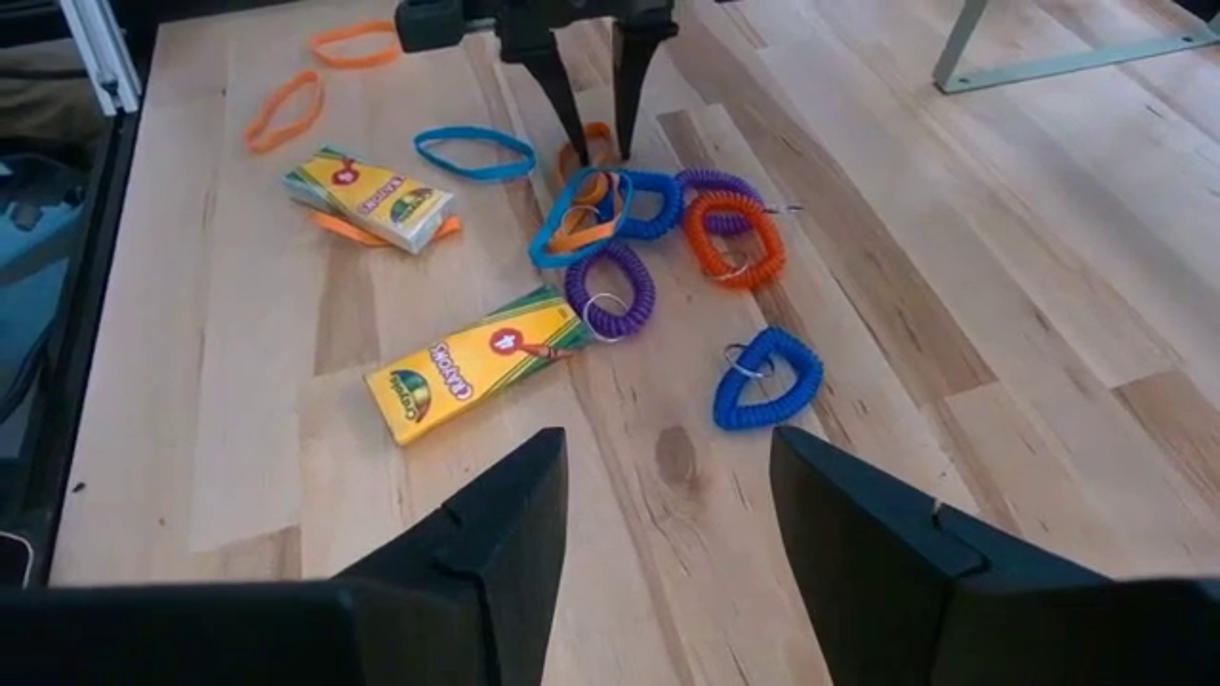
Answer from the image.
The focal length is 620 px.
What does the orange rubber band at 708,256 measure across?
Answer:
Just about 1.8 in.
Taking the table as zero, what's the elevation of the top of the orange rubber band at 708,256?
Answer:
It reaches 0.6 in.
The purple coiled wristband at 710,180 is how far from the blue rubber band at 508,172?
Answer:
Estimated: 4.5 in.
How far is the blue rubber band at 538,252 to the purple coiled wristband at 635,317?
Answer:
About 2.6 in.
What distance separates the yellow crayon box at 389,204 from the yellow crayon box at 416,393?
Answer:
It's about 4.6 in.
